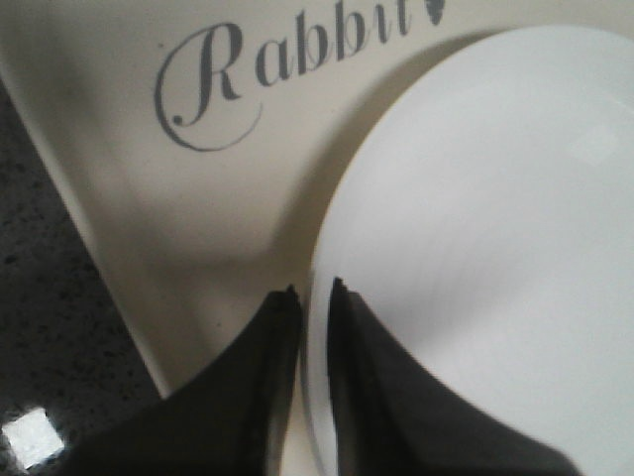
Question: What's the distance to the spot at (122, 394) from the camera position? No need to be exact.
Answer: 13 centimetres.

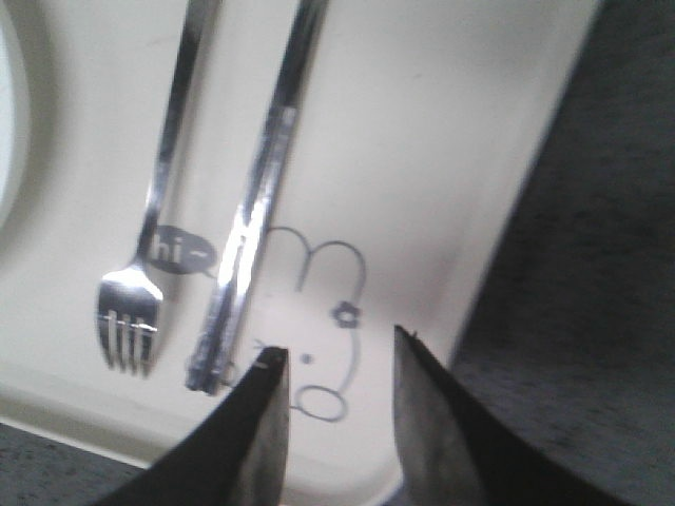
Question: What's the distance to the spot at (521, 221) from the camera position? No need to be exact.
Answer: 19 centimetres.

